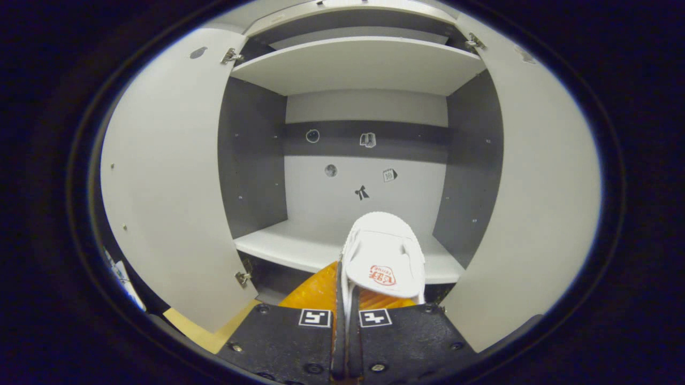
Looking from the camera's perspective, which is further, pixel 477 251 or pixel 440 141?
pixel 440 141

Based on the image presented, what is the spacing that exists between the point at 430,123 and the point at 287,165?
0.469 metres

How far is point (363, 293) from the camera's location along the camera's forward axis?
93mm

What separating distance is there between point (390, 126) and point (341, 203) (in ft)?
0.995

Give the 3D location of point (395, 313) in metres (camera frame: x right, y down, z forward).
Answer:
(0.024, 0.064, 0.062)

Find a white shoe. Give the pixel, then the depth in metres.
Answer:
[384,259], 0.118 metres

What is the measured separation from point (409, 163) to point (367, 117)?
19.1cm

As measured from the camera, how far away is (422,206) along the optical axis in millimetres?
478

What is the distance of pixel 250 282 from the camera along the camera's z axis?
1.106 ft

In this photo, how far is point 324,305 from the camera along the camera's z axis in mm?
78

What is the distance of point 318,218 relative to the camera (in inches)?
22.18

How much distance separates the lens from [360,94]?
16.76 inches

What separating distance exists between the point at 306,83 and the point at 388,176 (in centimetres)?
38.8

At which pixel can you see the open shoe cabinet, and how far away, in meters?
(364, 69), 0.284 meters

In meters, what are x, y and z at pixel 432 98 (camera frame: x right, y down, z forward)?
(0.256, -0.330, 0.376)

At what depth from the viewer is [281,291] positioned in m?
0.390

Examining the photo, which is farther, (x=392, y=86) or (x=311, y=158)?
(x=311, y=158)

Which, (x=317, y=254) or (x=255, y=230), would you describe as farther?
(x=255, y=230)

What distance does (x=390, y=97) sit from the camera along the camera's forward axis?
40.9cm
